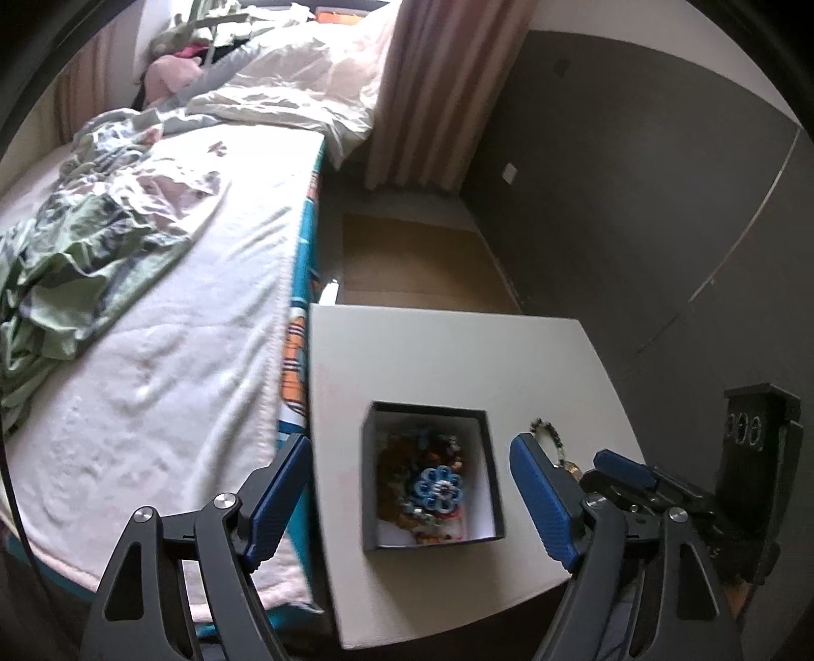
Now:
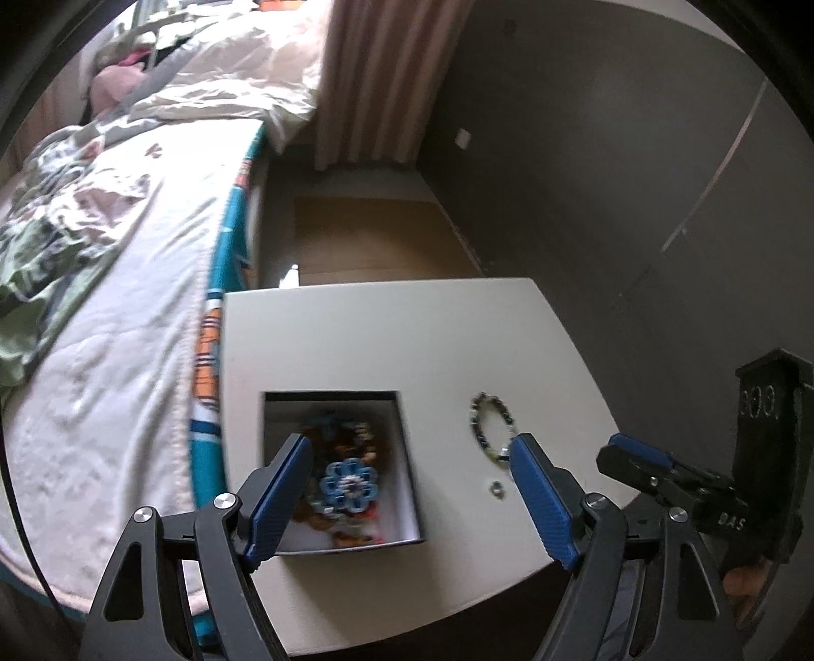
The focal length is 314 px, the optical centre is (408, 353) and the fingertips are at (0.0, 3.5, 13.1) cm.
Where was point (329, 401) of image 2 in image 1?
[426, 415]
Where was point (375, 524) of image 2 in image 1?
[458, 525]
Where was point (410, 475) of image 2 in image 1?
[491, 483]
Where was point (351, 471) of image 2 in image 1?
[442, 476]
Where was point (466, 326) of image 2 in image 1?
[526, 359]
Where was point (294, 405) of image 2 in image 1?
[393, 416]
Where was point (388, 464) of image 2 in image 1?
[468, 474]
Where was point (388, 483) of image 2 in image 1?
[466, 489]
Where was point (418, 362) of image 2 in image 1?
[485, 387]
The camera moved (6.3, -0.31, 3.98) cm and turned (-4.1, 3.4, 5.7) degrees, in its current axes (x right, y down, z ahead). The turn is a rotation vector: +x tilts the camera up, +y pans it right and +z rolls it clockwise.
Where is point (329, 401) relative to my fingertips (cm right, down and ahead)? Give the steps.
Match in image 1: (426, 415)
Lens distortion: small
Corrected for the turn = (426, 415) rotated by (4.1, -3.4, -5.7) degrees = (412, 391)
Shift in x = 412 - 329 = 83 px
Pixels from centre = 412 - 408 = 4 px
Depth = (focal length * move right - pixels from centre * move ahead) / shift = (314 * 6.3 - 4 * 3.98) / 83 = (1978.2 - 15.92) / 83 = 1962.28 / 83 = 23.6 cm
Right of the camera ~ -6.1 cm
Down from the camera ~ 3.7 cm
Offset = (right, down, depth) - fingertips = (-6.1, 3.7, 23.6) - (0.0, 3.5, 13.1) = (-6.1, 0.2, 10.5) cm
Would the fingertips close on that exact spot? no
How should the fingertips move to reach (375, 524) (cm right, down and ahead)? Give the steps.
Match in image 1: (458, 525)
Lens distortion: too large to triangulate
Depth ~ 20.6 cm
Right of the camera ~ -2.4 cm
Down from the camera ~ 12.6 cm
Offset = (right, down, depth) - fingertips = (-2.4, 12.6, 20.6) - (0.0, 3.5, 13.1) = (-2.4, 9.1, 7.5) cm
Would the fingertips close on that exact spot? no
